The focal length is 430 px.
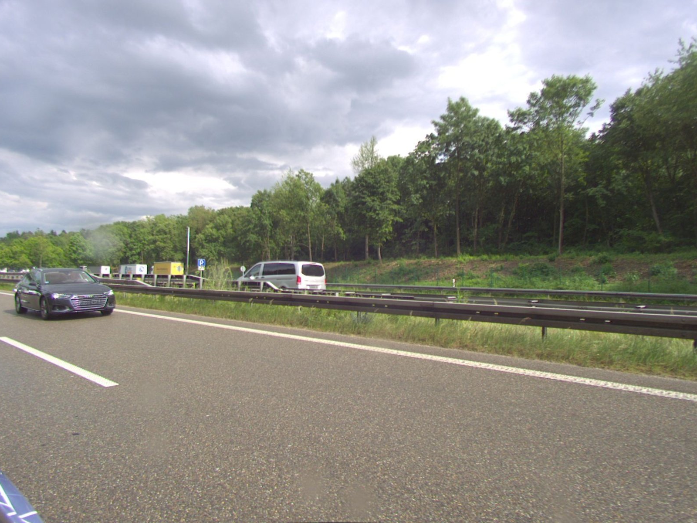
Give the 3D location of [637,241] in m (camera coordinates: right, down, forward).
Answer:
(28.53, -1.96, 43.76)

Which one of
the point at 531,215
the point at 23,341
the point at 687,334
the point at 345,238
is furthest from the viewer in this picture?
the point at 345,238

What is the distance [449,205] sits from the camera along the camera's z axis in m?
61.8

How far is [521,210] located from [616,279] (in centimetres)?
3092

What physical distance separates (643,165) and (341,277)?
39946mm

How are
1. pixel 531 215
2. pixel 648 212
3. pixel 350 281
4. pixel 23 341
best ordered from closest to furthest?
pixel 23 341 → pixel 350 281 → pixel 648 212 → pixel 531 215

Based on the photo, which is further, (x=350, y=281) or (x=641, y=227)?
(x=641, y=227)

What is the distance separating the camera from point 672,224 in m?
40.3

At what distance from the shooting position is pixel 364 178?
1887 inches

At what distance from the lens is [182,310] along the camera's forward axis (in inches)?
534

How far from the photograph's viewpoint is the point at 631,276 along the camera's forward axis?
95.4 ft

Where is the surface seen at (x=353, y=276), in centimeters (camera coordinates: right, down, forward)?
(19, 55, 1669)

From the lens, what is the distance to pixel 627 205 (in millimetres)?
48839

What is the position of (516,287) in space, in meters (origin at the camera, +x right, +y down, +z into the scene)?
(12.32, 1.87, 32.17)

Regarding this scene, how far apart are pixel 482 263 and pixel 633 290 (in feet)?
46.4

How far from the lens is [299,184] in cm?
6039

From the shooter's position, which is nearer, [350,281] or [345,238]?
[350,281]

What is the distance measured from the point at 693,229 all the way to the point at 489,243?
21101 mm

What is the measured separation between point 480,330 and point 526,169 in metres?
42.1

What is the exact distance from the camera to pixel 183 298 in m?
14.2

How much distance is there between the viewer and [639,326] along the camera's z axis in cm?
619

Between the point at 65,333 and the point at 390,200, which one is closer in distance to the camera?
the point at 65,333

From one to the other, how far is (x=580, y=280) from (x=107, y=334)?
29.9 metres
